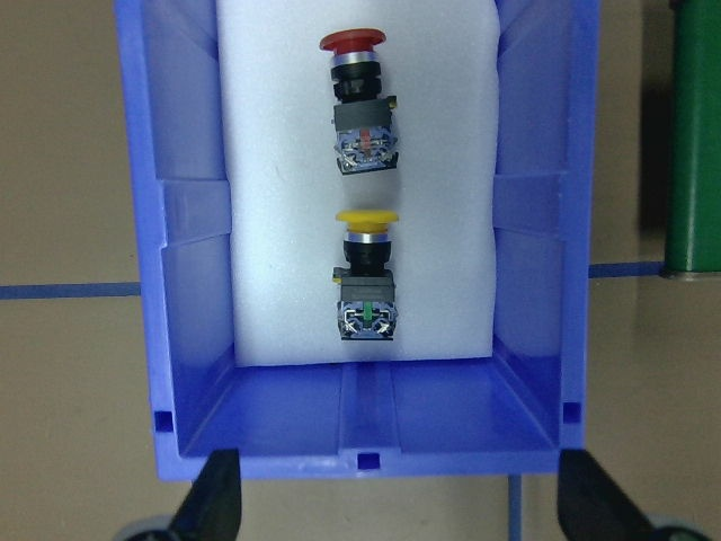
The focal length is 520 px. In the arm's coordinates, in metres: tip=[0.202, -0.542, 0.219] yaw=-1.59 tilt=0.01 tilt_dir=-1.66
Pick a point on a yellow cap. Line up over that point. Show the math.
Yellow cap: pixel (362, 220)
Spot straight below the gripper: (382, 337)
Gap right in the image ≈ -0.010 m
Gap up in the image ≈ 0.071 m
Image right, in the arm's axes = (cos(yaw), sin(yaw)) = (cos(-1.59), sin(-1.59)) = (-0.019, -1.000)
Image up, in the arm's axes = (-sin(yaw), cos(yaw)) = (1.000, -0.019)
Move = gap right × image right + gap up × image up = -0.010 × (-0.019, -1.000) + 0.071 × (1.000, -0.019) = (0.071, 0.009) m
New position = tip + move = (0.202, -0.542) + (0.071, 0.009) = (0.273, -0.533) m
Distance to move = √(0.071² + 0.009²) = 0.072 m
Lined up before moving (within 0.02 m)? 0.072 ≥ 0.02, so no
